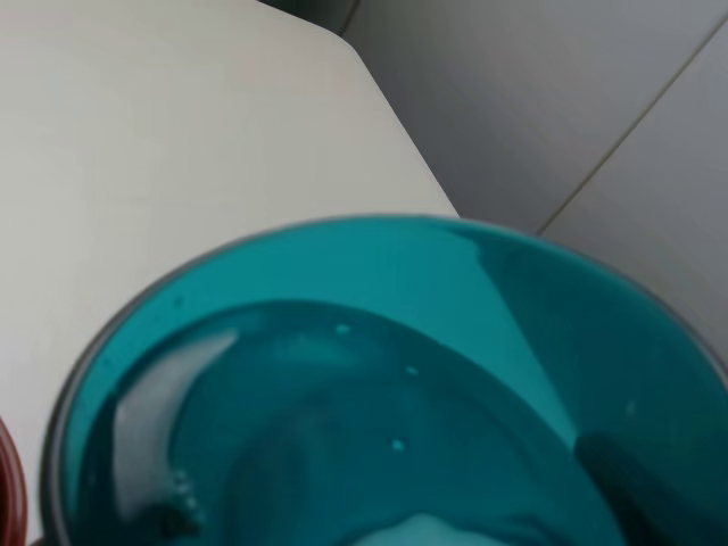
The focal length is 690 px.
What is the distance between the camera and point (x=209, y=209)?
33.4 centimetres
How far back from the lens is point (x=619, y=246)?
51.0 centimetres
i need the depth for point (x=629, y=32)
47.8 centimetres
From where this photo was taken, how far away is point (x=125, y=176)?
31.6 centimetres
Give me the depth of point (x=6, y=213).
26.2 centimetres
